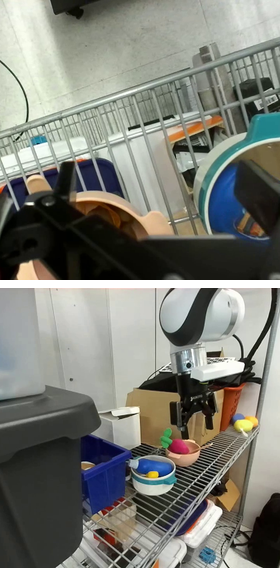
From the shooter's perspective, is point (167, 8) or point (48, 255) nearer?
point (48, 255)

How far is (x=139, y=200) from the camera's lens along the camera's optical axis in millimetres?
727

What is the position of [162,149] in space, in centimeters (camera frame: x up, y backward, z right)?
(-2.2, -70.4, 5.2)

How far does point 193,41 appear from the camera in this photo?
3.244 feet

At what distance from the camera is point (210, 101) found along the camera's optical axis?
0.84 m

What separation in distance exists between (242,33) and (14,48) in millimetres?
756

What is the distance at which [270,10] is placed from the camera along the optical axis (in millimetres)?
979

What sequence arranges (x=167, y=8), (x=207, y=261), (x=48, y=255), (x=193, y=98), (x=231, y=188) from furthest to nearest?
(x=167, y=8)
(x=193, y=98)
(x=231, y=188)
(x=48, y=255)
(x=207, y=261)

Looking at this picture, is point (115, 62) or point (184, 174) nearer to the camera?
point (184, 174)

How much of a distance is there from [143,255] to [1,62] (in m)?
1.07

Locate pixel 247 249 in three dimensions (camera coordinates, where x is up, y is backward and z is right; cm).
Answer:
(-3.3, -9.5, 3.3)

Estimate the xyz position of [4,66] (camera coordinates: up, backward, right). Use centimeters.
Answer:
(25.8, -98.3, -47.1)

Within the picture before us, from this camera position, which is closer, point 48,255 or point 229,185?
point 48,255

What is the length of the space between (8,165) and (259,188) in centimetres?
70.9

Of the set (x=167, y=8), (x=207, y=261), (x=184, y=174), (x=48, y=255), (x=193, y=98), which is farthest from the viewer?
(x=167, y=8)

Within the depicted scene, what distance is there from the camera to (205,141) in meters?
0.68

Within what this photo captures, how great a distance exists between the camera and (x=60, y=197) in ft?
0.37

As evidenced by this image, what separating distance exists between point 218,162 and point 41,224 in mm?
186

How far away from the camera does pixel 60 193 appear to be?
118 mm

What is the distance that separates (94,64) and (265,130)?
819 mm

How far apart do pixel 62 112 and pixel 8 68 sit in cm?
81.4

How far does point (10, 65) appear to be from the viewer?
3.225ft

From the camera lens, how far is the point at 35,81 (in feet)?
3.26
